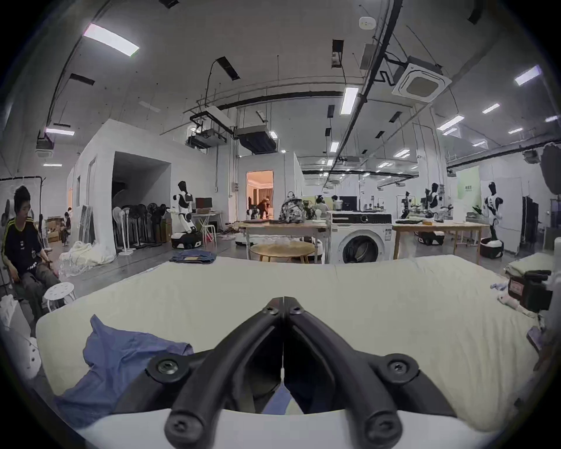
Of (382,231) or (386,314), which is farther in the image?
(382,231)

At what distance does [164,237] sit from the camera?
3970 mm

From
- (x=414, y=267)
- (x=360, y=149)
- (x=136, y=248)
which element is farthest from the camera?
(x=360, y=149)

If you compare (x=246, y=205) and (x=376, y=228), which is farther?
(x=246, y=205)

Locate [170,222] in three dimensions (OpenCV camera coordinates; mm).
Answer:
(-3215, -86, 4165)

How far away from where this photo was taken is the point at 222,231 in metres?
5.704

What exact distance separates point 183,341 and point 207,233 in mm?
4244

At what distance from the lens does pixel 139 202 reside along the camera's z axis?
4415mm

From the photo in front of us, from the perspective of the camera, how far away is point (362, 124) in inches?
270.16

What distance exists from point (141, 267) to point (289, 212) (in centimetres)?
267.4

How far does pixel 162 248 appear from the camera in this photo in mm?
3380

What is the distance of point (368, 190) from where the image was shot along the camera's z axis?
7.289 metres

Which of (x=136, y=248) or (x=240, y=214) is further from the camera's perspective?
(x=240, y=214)

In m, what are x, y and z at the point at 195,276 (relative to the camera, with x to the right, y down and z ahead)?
(-0.410, 0.251, 0.713)

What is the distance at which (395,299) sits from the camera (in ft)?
1.600

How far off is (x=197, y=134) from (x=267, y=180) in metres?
3.318

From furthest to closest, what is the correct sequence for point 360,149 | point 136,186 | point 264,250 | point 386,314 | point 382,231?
point 360,149, point 136,186, point 264,250, point 382,231, point 386,314

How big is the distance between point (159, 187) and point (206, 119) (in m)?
2.797

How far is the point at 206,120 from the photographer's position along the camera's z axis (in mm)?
4707

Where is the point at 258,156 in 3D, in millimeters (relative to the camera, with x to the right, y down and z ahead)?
(-936, -2829, 6476)

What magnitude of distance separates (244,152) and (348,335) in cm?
748.1

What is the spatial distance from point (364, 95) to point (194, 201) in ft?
19.480

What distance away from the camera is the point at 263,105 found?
5710mm
